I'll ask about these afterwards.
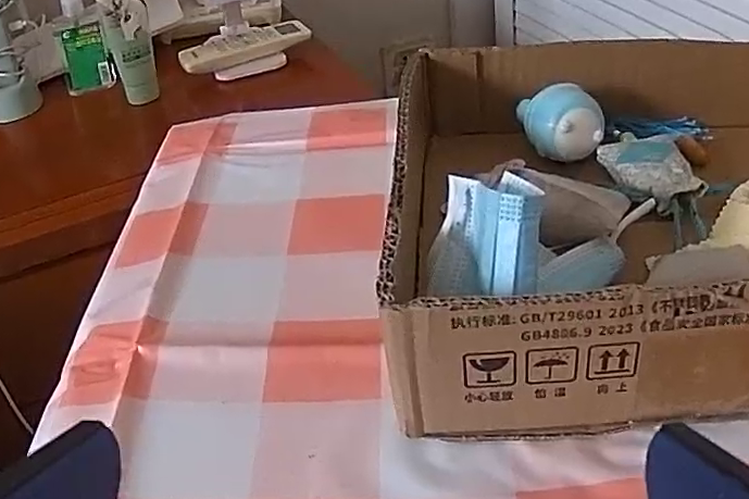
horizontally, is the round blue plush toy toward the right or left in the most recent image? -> right
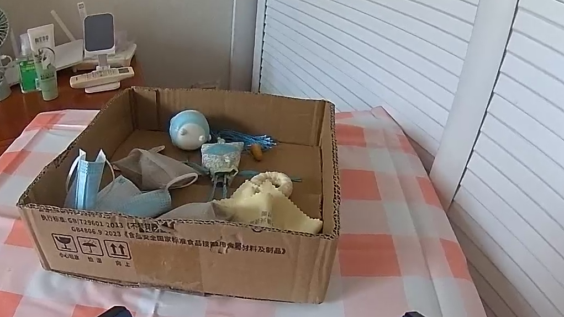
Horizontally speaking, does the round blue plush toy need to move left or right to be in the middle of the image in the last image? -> right
